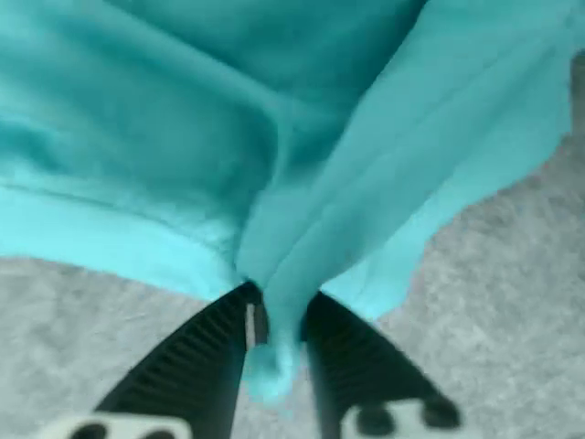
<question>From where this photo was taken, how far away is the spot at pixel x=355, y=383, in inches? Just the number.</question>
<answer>3.5</answer>
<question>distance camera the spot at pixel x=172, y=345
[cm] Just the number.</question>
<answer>10.0</answer>
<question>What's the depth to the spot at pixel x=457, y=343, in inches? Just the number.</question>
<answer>7.5</answer>
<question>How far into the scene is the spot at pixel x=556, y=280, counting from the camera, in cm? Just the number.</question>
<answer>17.9</answer>
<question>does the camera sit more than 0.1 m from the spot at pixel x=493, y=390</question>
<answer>Yes</answer>
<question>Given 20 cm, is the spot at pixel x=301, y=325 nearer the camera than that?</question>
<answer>Yes</answer>
